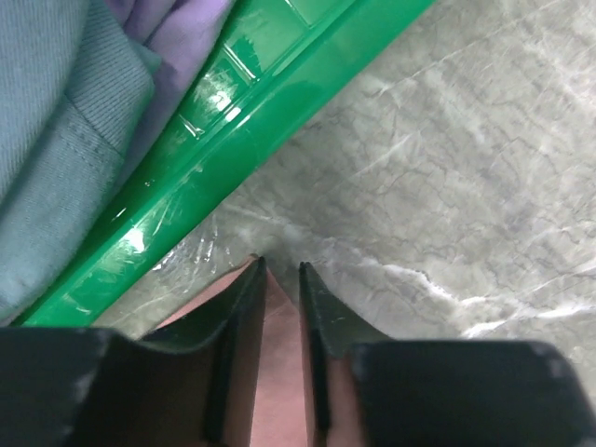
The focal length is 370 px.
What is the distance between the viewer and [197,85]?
0.436 feet

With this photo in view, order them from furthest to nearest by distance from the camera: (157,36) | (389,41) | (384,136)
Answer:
(384,136)
(157,36)
(389,41)

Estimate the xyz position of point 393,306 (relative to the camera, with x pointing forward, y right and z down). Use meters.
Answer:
(0.164, 0.043, 0.036)

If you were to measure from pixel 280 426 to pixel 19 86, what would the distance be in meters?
0.168

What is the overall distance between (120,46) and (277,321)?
11.7 centimetres

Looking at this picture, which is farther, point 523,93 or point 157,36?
point 523,93

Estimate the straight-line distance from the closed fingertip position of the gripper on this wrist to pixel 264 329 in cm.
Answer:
3.1

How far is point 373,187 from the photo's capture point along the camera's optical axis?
150 millimetres

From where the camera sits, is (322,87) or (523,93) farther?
(523,93)

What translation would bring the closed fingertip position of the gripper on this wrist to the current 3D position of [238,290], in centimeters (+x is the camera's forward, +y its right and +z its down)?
(-4.1, -1.1, 0.1)

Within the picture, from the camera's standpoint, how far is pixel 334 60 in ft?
0.258

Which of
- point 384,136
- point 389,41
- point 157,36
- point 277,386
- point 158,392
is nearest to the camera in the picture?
point 158,392

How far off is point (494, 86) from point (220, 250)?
129 millimetres

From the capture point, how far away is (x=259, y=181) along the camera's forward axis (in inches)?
5.71

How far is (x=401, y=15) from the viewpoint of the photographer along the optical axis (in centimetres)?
7.8

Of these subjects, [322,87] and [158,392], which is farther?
[322,87]

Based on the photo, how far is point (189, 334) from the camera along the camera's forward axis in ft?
0.244

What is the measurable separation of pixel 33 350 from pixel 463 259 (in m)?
0.161

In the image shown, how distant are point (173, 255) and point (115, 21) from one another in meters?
0.087

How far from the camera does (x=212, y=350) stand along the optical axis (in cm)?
6.6

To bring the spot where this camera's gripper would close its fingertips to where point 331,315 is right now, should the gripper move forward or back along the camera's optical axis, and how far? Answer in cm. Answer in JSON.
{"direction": "back", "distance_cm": 5.9}

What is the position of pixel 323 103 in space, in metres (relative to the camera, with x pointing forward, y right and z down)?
(0.082, 0.006, -0.027)

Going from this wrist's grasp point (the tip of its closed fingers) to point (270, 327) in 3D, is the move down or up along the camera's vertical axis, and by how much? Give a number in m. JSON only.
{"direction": "down", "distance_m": 0.027}

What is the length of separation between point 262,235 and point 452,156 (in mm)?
85

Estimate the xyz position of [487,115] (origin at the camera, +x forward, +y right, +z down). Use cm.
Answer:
(14.7, 7.7, -4.5)

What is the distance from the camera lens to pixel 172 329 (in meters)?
0.079

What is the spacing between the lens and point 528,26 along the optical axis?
140mm
